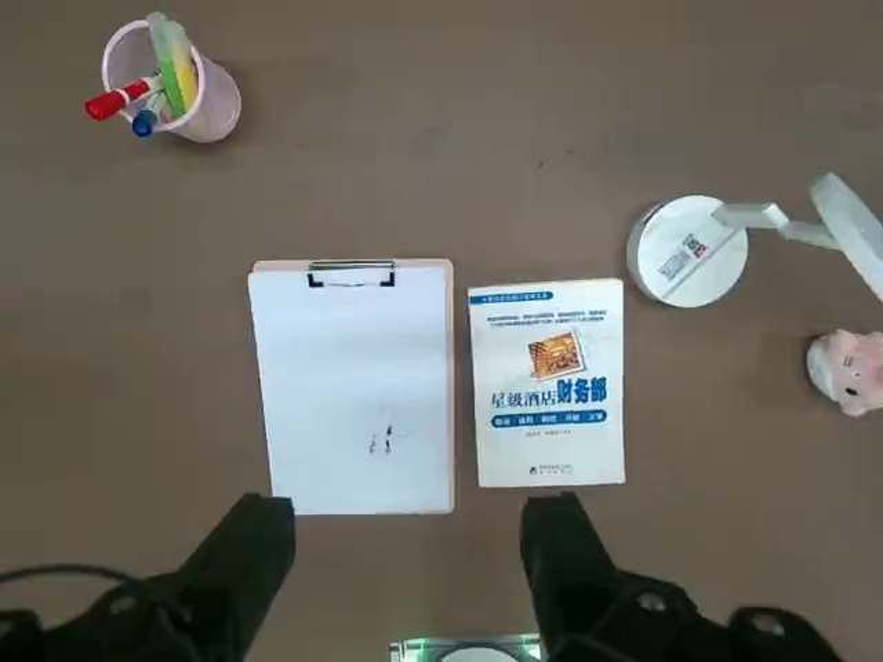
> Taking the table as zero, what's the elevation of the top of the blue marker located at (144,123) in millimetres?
132 mm
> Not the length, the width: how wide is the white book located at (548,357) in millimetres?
167 mm
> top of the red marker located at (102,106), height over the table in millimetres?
131 mm
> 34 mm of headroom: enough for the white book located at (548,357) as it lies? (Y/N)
Y
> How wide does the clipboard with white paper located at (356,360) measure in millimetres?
221 mm
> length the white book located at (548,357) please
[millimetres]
241 mm
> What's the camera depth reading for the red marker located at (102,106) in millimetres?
441 mm
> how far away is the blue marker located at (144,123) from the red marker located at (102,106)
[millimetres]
38 mm
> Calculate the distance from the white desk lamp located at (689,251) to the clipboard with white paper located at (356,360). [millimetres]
379 mm
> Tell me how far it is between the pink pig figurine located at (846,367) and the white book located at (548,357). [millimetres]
308 mm
